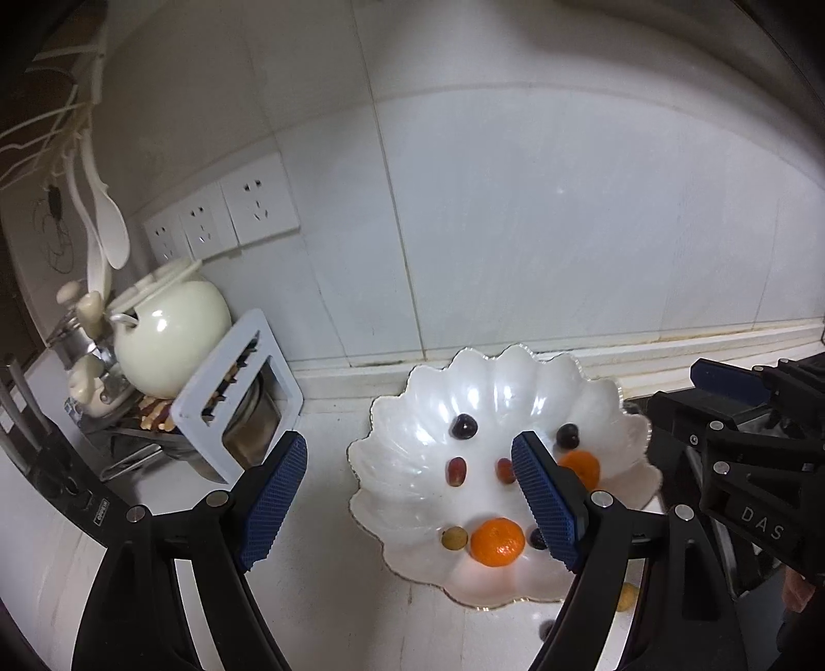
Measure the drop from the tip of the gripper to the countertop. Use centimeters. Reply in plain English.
The tips are 19.7 cm up.

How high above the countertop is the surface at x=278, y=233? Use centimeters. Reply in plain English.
It's 24.5 cm up.

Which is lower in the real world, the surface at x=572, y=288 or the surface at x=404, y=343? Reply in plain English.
It's the surface at x=404, y=343.

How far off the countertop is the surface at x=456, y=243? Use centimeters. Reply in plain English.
It's 19.6 cm up.

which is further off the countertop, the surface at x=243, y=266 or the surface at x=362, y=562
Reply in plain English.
The surface at x=243, y=266 is higher.

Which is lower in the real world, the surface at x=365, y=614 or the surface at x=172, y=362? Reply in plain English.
It's the surface at x=365, y=614.

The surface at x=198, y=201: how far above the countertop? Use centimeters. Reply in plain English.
Its height is 32.1 cm.

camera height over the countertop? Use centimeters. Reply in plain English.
It's 30.1 cm up.

